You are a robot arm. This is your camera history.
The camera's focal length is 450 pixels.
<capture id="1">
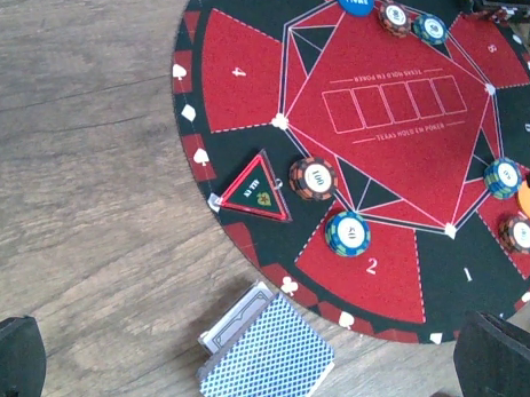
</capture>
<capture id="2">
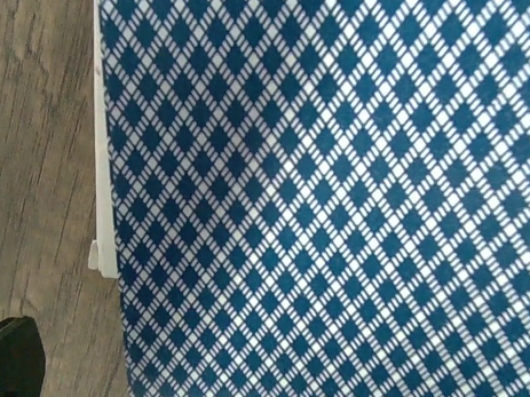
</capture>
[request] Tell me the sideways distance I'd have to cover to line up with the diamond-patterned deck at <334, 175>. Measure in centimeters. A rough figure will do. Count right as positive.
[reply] 1
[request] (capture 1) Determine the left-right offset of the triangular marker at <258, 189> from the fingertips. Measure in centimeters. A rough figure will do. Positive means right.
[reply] 1
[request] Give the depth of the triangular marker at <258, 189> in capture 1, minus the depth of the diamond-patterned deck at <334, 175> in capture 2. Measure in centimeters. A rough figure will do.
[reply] 34
